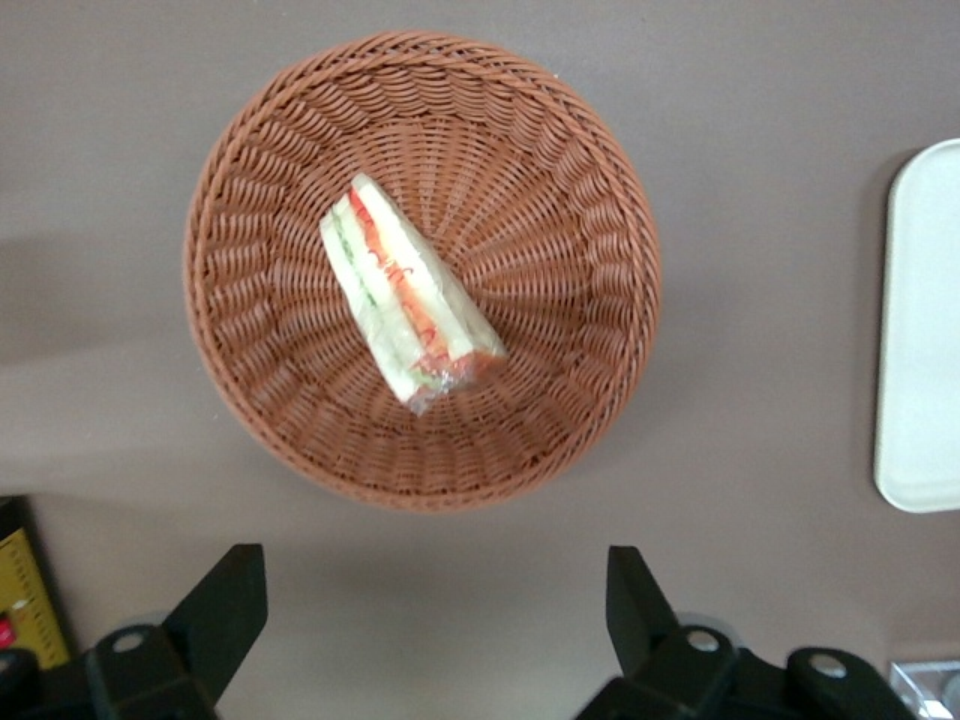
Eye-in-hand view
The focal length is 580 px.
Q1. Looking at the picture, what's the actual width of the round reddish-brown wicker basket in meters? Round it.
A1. 0.29

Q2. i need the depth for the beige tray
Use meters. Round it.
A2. 0.41

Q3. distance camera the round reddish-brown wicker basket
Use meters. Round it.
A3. 0.35

